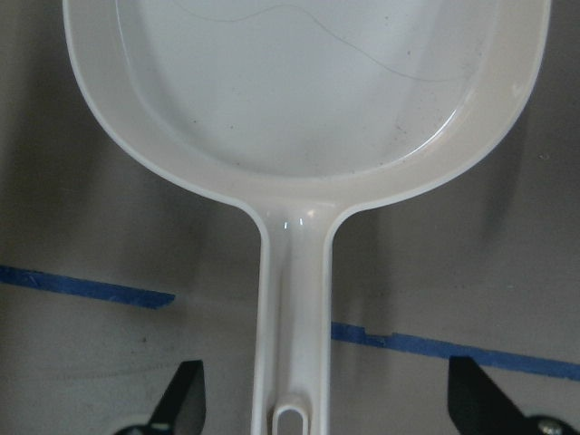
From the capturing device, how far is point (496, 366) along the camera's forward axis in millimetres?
239

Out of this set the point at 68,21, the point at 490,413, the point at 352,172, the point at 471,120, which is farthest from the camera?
the point at 352,172

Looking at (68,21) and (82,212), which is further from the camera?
(82,212)

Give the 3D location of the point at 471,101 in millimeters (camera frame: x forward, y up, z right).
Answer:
(218, 60, 93)

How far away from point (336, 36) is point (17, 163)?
0.20 m

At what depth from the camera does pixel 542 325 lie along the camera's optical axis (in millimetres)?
238

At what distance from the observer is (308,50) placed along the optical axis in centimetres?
23.2

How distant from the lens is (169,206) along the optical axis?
0.24 metres

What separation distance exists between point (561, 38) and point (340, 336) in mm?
208

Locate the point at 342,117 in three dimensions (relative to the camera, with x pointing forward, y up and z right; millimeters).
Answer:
(233, 55, 28)

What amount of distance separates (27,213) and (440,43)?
0.25 meters

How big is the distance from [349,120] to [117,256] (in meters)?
0.15

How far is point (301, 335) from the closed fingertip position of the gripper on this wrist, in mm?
15

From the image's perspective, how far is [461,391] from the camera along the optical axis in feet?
0.44

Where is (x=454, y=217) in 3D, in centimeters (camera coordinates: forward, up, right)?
(23.7, 0.0, 9.1)

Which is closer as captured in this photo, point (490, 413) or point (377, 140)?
point (490, 413)

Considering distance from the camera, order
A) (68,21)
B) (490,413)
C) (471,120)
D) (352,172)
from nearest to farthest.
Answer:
(490,413) → (68,21) → (471,120) → (352,172)

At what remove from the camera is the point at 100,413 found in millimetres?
244

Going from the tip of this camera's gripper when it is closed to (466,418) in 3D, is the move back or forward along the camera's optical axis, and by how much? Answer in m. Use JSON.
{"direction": "back", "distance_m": 0.029}

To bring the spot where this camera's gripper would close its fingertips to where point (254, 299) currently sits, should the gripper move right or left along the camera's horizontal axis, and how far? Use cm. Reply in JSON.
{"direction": "left", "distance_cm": 3.3}

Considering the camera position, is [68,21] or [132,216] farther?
[132,216]

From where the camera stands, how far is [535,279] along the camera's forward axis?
23.7cm

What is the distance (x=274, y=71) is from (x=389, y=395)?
0.19 meters

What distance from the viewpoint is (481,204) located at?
9.32 inches

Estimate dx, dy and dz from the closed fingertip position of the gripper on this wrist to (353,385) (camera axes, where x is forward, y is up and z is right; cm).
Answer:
(8.1, -3.8, 2.4)

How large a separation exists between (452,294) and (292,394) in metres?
0.12

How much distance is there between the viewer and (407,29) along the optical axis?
0.23 metres
